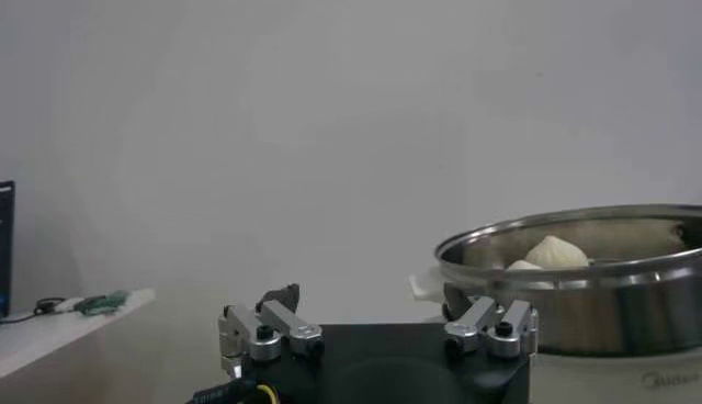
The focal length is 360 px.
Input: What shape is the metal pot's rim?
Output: Round
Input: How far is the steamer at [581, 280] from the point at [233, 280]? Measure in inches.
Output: 25.3
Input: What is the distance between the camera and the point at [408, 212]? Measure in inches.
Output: 28.4
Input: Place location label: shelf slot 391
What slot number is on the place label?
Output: Slot 391
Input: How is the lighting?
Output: The lighting is dim and even, giving the scene a dull grey look.
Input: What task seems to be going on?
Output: The robot seems to be handling steamed buns at a metal steamer pot.
